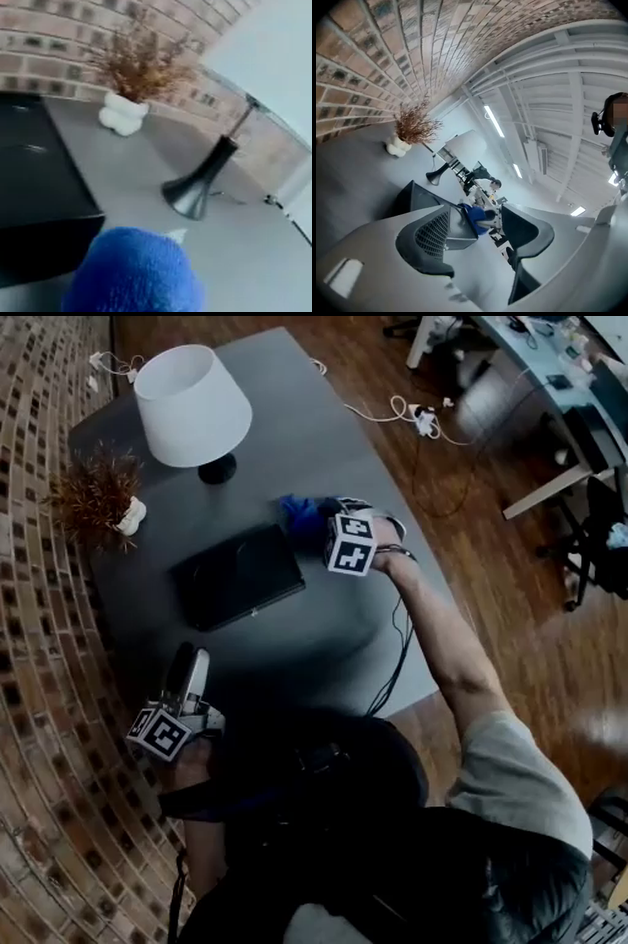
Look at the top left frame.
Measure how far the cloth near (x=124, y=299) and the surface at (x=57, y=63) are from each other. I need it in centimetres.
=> 69.2 centimetres.
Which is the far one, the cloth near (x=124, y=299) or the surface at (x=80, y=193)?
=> The surface at (x=80, y=193).
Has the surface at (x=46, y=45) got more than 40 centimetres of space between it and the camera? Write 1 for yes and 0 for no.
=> 1
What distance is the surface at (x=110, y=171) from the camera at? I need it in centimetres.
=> 34.9 centimetres.
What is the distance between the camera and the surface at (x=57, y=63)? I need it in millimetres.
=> 593 millimetres.
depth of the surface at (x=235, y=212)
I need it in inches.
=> 17.8 inches.
